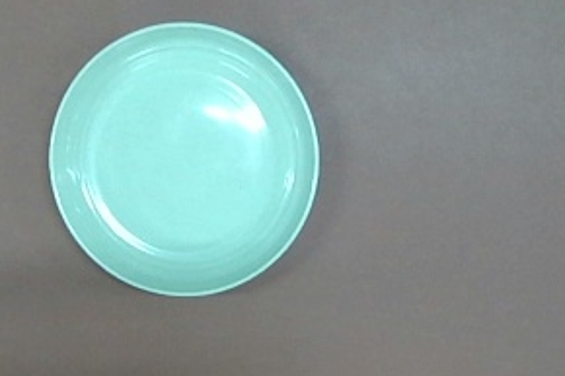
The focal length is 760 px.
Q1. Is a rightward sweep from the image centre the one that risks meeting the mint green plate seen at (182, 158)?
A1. No

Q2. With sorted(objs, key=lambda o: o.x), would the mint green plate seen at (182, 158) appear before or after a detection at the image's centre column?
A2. Before

